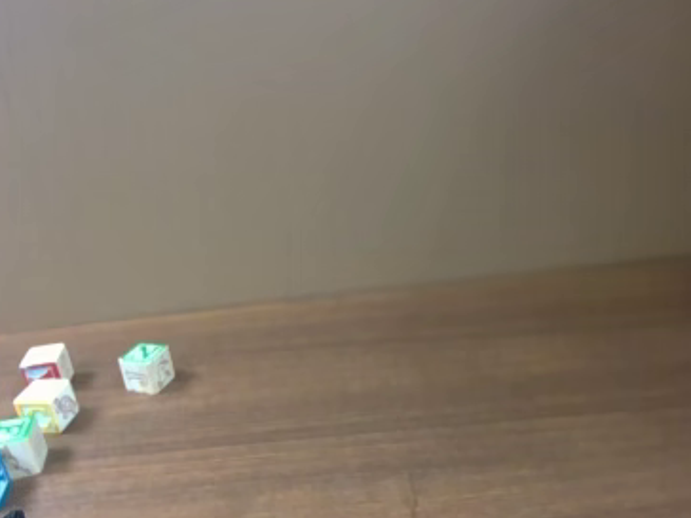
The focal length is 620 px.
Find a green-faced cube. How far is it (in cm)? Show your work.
Location: (149, 372)
Edges: (140, 344), (154, 393)
Size in pixels = sqrt((154 - 140)**2 + (393 - 344)**2) = 51 px
Actual size ~ 4.1 cm
Distance from the camera = focal length * actual size / size in pixels = 620 * 4.1 / 51 = 49.8 cm
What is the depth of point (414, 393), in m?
0.46
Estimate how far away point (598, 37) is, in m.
0.55
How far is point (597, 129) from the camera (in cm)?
58.7
